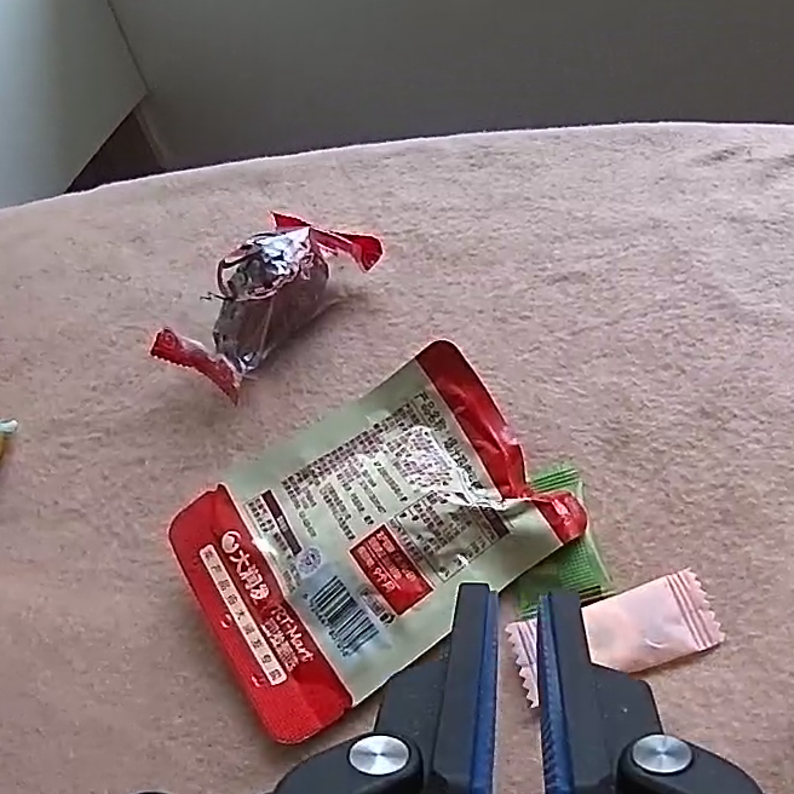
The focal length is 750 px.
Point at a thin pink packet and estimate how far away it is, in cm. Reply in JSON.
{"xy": [660, 623], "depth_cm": 17.5}
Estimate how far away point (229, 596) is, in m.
0.19
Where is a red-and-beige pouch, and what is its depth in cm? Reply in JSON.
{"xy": [323, 563], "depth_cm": 18.5}
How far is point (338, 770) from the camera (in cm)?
7.2
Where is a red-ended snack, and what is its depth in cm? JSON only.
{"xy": [276, 278], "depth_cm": 23.9}
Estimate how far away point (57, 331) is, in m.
0.29
